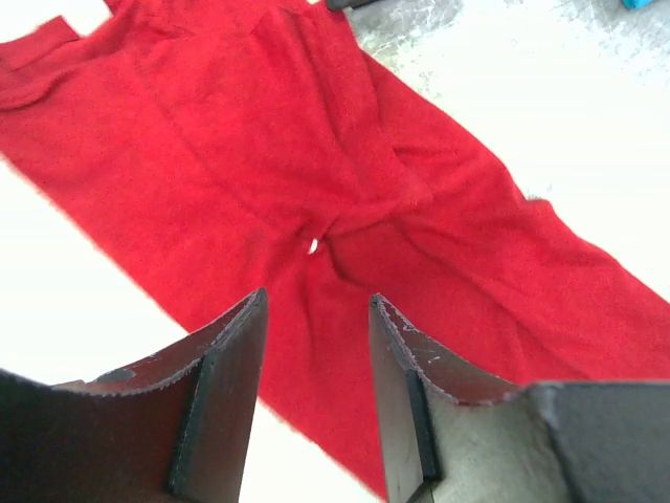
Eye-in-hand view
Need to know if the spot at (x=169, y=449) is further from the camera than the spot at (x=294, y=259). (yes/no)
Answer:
No.
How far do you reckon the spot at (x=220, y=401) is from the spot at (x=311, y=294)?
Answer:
About 201 mm, straight-line.
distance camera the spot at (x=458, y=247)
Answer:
Its depth is about 313 mm.
